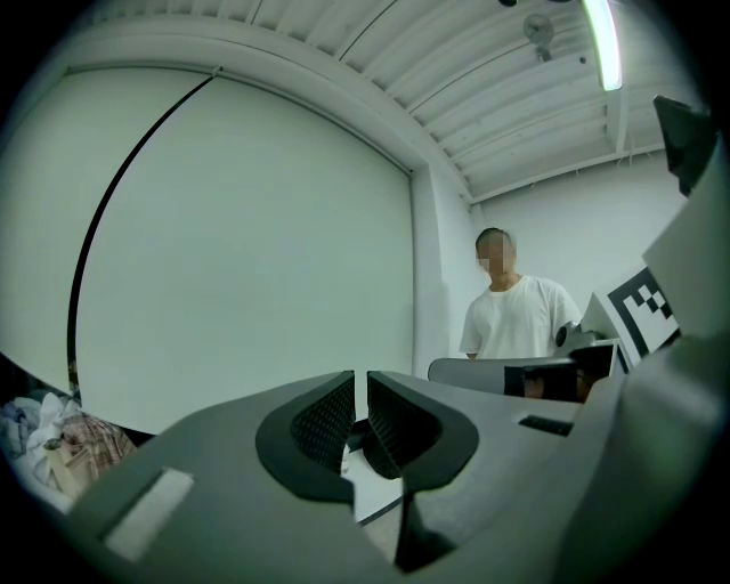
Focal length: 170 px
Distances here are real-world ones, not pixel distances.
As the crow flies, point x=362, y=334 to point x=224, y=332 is 63.7 cm.
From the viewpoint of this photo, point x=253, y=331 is 59.2 cm away.
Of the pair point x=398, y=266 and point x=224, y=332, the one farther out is point x=398, y=266.
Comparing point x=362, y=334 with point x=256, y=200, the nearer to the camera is point x=256, y=200.
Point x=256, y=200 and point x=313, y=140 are 59.6 cm apart.
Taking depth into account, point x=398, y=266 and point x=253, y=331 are 93.0 cm apart.
